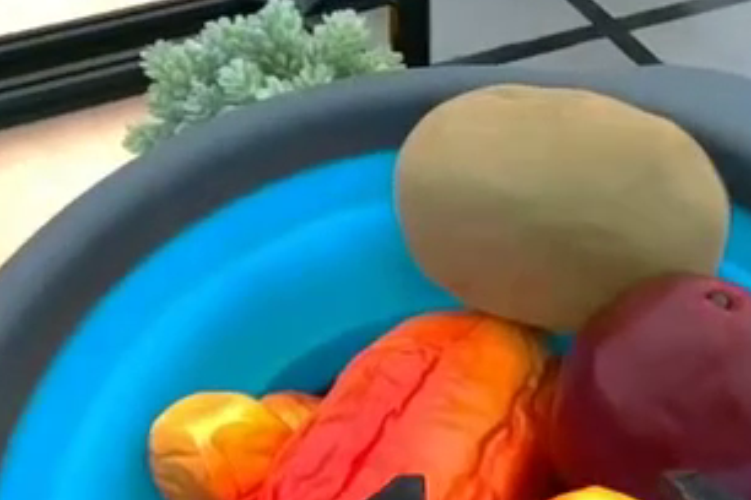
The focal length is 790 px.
Input: camera to the small orange-yellow fruit at <219, 444> distance pls
Use a full sentence.
Output: In this image, the depth of the small orange-yellow fruit at <219, 444> is roughly 160 millimeters.
Input: Any idea how wide the olive-green oval fruit at <560, 202> is? Use a full sentence.
Output: The breadth of the olive-green oval fruit at <560, 202> is about 68 millimeters.
Input: I need the actual distance from the dark red round fruit at <693, 390> to the long red-orange fruit at <386, 454>, not the on-screen one. Use a full sentence.
Output: The segment joining the dark red round fruit at <693, 390> and the long red-orange fruit at <386, 454> has a length of 60 millimeters.
Input: how far away is the olive-green oval fruit at <560, 202> from the small orange-yellow fruit at <219, 444>
Use a full sentence.
Output: A straight line from the small orange-yellow fruit at <219, 444> to the olive-green oval fruit at <560, 202> would be 83 millimeters long.
